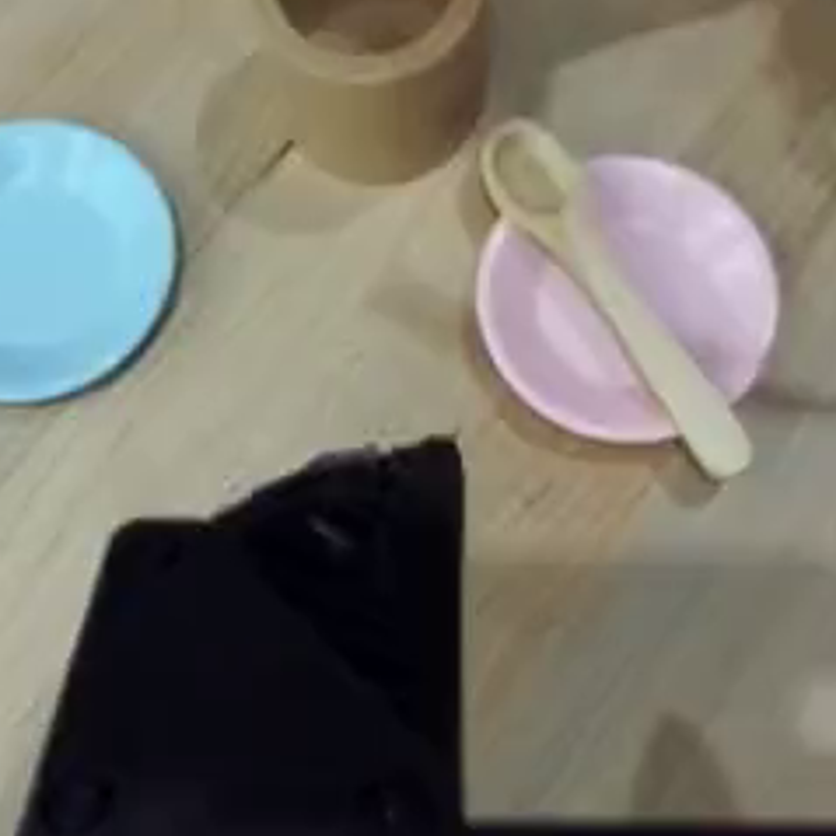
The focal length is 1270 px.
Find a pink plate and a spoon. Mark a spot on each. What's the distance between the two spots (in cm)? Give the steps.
Pink plate: pixel (680, 236), depth ~ 34.3 cm
Spoon: pixel (533, 173), depth ~ 33.8 cm
Gap in the image plane ~ 4.3 cm
Depth gap = 34.3 - 33.8 = 0.5 cm
Distance = sqrt(gap in the image plane**2 + depth gap**2) = sqrt(4.3**2 + 0.5**2) = 4.3 cm
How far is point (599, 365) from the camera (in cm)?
33.7
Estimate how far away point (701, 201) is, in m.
0.342
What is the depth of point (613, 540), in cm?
32.8
